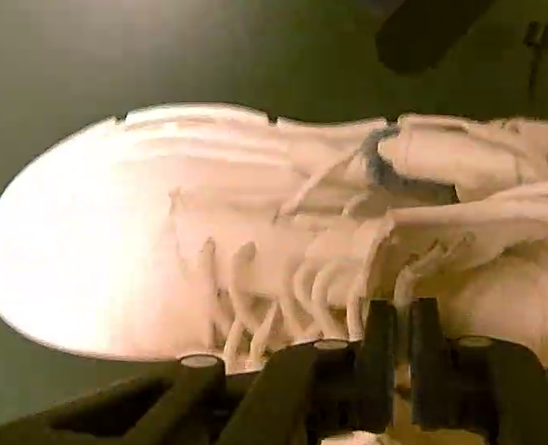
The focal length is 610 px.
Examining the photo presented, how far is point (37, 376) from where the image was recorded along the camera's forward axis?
12.13 inches

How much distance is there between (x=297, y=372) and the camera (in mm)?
95

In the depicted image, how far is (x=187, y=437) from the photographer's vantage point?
7.9cm

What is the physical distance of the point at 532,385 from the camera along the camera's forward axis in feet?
0.267

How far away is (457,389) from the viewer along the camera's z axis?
0.094 meters

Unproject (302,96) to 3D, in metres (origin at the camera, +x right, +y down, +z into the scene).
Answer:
(0.013, -0.059, 0.283)

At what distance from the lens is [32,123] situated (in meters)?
0.271

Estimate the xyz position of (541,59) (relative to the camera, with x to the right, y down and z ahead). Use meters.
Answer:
(0.140, -0.086, 0.290)

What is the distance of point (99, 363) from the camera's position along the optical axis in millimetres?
308

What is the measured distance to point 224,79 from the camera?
0.908 feet

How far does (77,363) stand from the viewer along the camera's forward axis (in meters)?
0.308

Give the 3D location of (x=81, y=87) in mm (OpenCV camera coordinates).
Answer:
(-92, -60, 269)
